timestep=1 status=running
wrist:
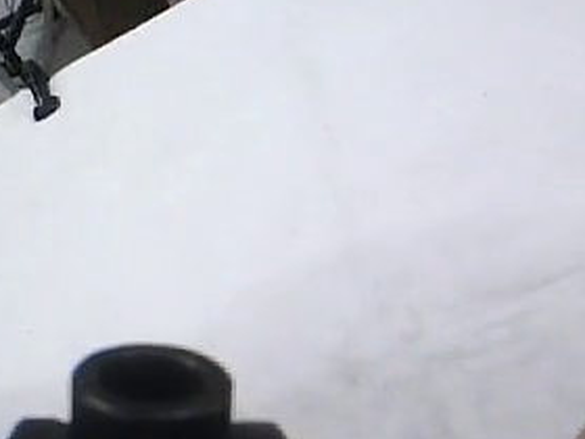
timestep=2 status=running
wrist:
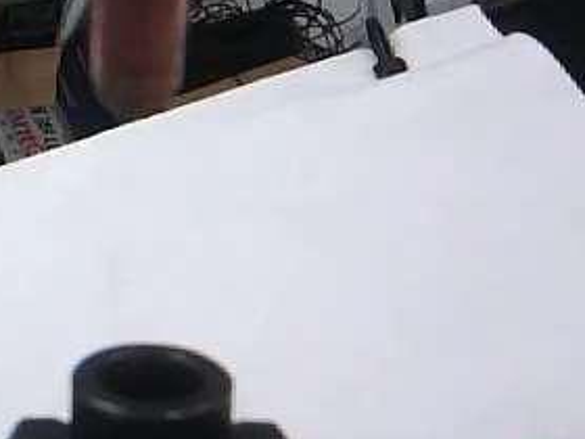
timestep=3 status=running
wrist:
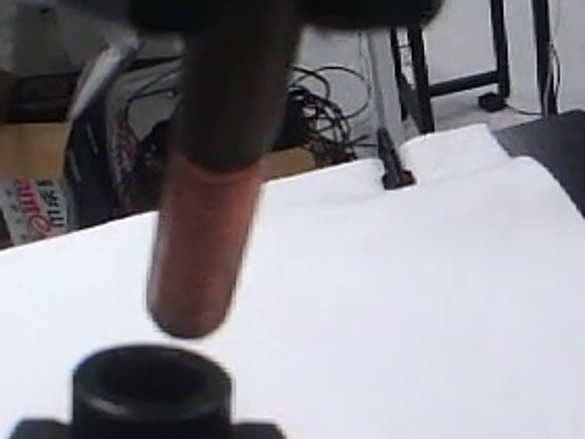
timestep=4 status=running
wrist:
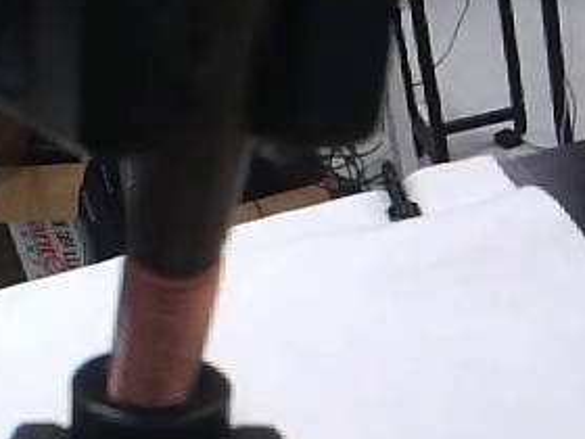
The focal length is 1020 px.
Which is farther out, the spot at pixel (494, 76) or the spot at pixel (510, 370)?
the spot at pixel (494, 76)
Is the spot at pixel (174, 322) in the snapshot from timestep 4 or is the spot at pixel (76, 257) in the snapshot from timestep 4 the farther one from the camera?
the spot at pixel (76, 257) in the snapshot from timestep 4
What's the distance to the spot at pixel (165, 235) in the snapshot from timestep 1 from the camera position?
0.551 m
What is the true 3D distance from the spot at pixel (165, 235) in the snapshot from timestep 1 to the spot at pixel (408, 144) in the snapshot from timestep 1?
0.138 m
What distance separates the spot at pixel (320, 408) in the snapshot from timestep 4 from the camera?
0.566 m
